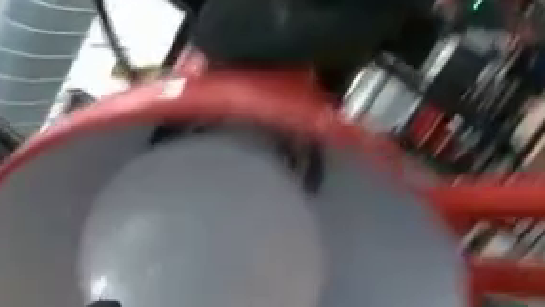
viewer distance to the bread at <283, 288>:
bread not visible
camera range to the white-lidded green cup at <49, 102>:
can't see any white-lidded green cup
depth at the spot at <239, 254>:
0.149 m
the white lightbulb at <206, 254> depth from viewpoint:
0.150 m
